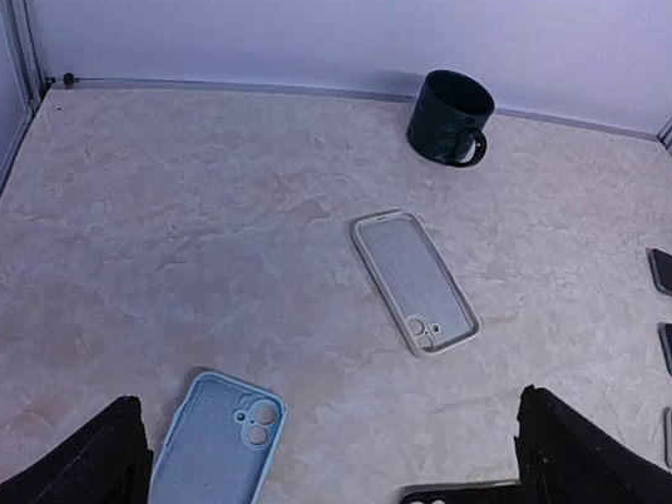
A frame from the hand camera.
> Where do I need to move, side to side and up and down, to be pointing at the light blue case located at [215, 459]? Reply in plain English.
Move the gripper 0.081 m left and 0.201 m down.
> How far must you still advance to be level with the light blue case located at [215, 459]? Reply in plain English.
0.106 m more.
